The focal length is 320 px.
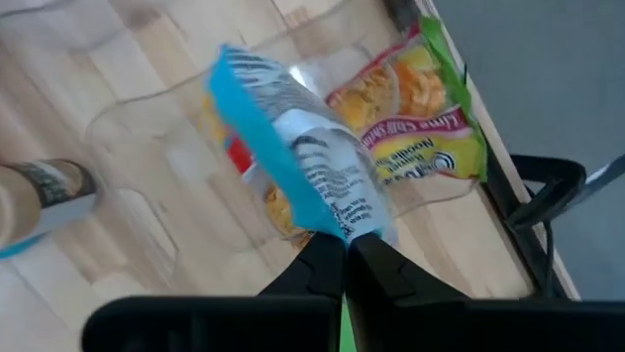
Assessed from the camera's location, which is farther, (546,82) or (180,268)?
(546,82)

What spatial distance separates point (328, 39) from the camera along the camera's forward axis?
325 mm

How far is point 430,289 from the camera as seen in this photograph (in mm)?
61

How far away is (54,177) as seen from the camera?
0.25 m

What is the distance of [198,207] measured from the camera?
1.077ft

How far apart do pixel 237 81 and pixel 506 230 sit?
0.38 meters

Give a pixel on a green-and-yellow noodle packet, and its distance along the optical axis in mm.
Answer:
(422,126), 240 mm

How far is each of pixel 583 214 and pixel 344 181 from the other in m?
1.67

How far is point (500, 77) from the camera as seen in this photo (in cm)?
121.2

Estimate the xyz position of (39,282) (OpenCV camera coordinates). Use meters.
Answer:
(-0.270, 0.105, 0.315)

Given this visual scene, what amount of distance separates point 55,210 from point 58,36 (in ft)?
0.55

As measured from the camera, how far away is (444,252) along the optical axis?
0.37 meters

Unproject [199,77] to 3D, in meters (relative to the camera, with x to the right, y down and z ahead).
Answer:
(-0.110, -0.096, 0.314)

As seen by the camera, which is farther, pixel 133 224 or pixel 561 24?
pixel 561 24

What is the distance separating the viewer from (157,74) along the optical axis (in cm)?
30.9

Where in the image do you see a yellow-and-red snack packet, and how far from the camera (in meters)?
(292, 185), 0.097 meters

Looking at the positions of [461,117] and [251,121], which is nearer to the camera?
[251,121]

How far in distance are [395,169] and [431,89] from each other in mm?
83

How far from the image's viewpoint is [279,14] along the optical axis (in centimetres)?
31.6
